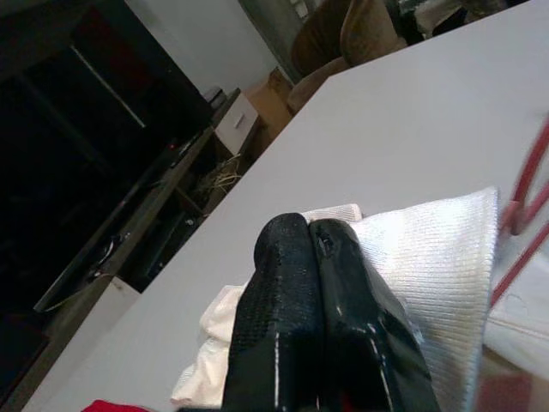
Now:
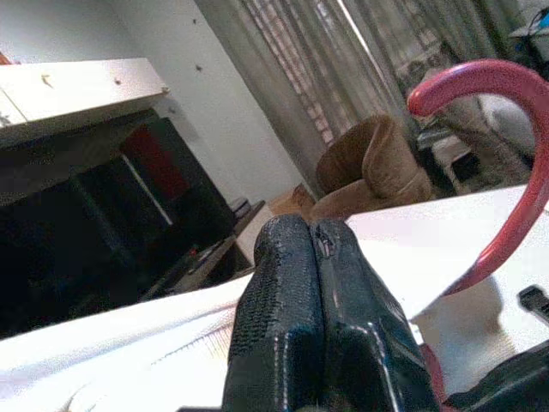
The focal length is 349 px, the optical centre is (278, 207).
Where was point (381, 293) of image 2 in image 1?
on the gripper
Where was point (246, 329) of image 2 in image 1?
on the gripper
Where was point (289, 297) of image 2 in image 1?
on the gripper
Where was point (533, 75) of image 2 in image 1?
out of view
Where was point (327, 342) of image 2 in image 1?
on the gripper
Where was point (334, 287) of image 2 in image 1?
on the gripper
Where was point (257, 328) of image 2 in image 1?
on the gripper
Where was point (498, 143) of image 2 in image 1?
out of view
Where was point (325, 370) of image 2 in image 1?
on the gripper
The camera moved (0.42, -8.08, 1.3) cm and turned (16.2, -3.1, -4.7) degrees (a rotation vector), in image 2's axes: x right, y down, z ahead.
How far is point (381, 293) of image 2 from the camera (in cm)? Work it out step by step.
Match in image 1: it moves with the camera, so can't triangulate
Estimated depth ≈ 6.5 cm
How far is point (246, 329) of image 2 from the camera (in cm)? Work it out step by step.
Match in image 1: it moves with the camera, so can't triangulate
Estimated depth ≈ 6.0 cm
